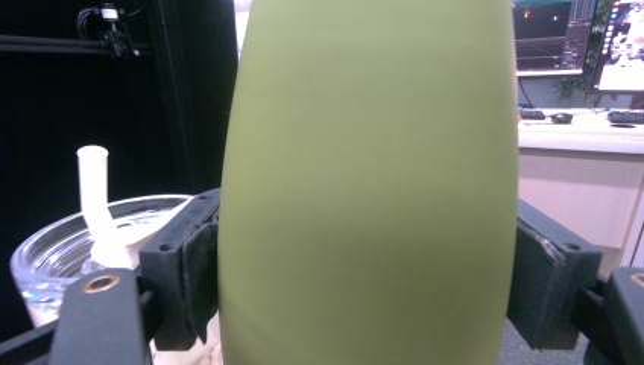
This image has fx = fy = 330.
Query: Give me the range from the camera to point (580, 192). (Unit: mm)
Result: 1166 mm
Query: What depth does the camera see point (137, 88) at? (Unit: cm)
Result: 116.6 cm
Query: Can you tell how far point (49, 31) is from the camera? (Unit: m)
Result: 0.943 m
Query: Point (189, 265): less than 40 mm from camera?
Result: No
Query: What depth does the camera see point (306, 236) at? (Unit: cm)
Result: 5.6 cm
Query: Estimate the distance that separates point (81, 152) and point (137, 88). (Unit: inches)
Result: 45.7 in
